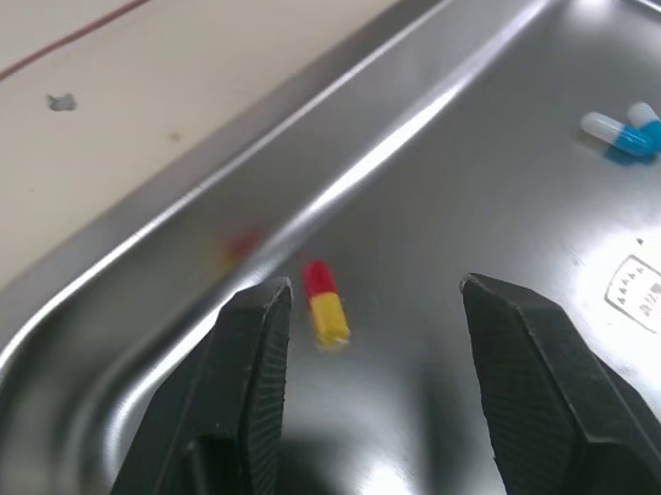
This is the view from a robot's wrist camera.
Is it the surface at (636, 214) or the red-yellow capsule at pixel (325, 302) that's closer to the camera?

The red-yellow capsule at pixel (325, 302).

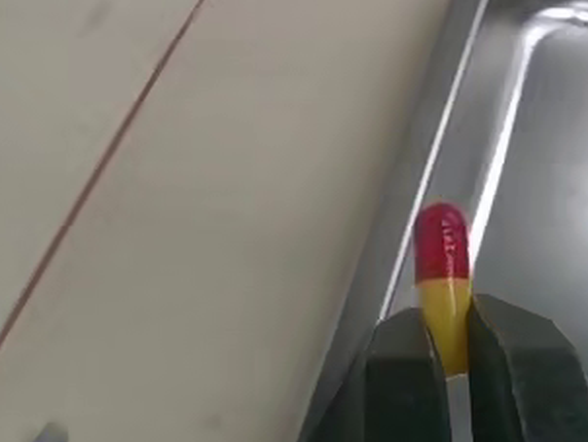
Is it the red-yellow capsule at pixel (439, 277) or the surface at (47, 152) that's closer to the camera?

The red-yellow capsule at pixel (439, 277).

